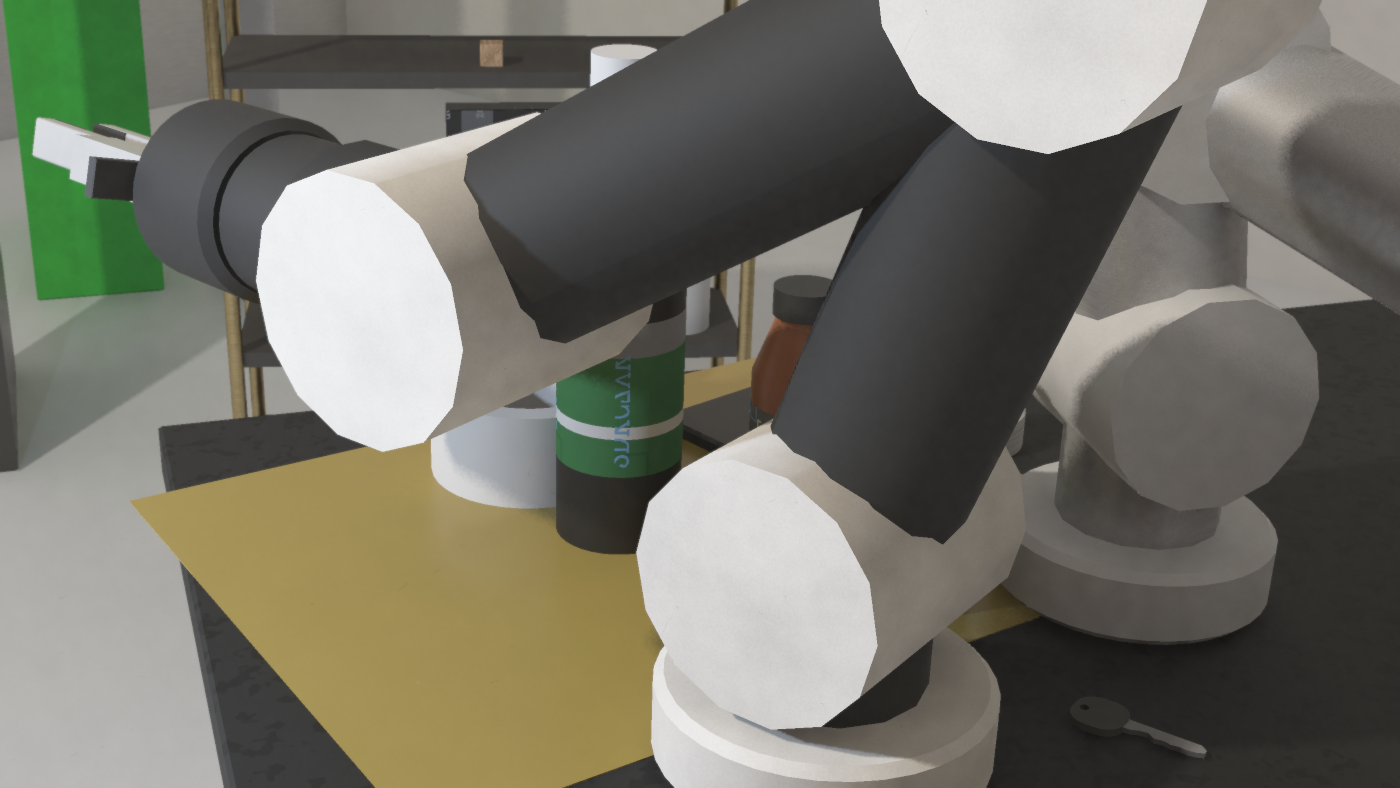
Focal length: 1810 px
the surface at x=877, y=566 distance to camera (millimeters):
604
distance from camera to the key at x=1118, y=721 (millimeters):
728
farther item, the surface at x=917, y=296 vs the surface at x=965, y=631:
surface at x=965, y=631
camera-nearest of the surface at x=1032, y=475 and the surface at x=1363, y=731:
surface at x=1363, y=731
